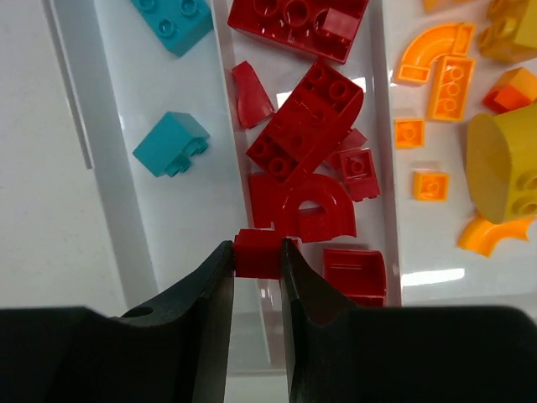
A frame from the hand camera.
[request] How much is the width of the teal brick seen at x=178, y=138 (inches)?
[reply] 1.6 in
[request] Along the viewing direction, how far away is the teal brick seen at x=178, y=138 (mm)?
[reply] 175 mm
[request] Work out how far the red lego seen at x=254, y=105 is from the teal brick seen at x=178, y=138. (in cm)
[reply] 4.5 cm
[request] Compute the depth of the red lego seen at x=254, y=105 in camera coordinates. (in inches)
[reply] 7.1 in
